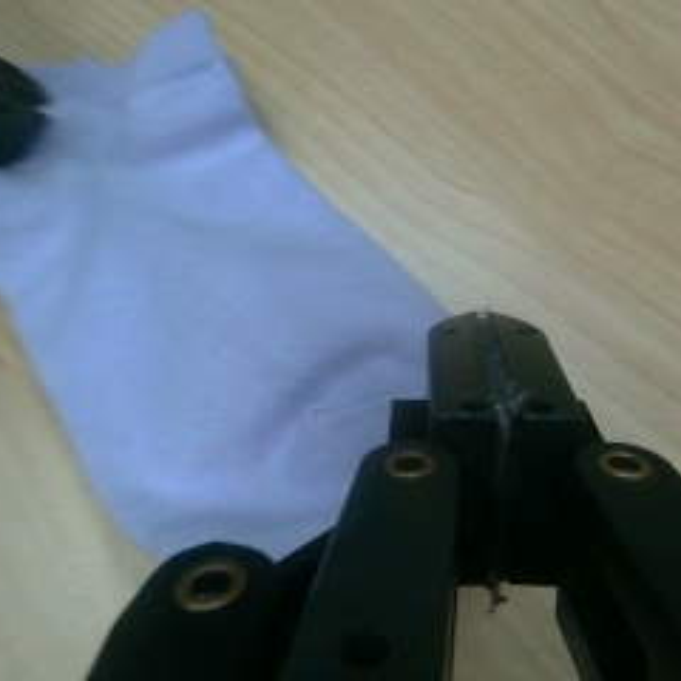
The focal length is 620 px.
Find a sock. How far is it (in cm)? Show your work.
Position in the image: (222, 319)
Edge pixels: (53, 396), (320, 194)
Apparent size = sqrt((320 - 53)^2 + (396 - 194)^2) = 335 px
Physical size ≈ 8.7 cm
Distance from the camera = focal length * physical size / apparent size = 620 * 8.7 / 335 = 16.1 cm
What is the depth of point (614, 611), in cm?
6.7
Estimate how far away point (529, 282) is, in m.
0.171
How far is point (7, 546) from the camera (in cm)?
13.8
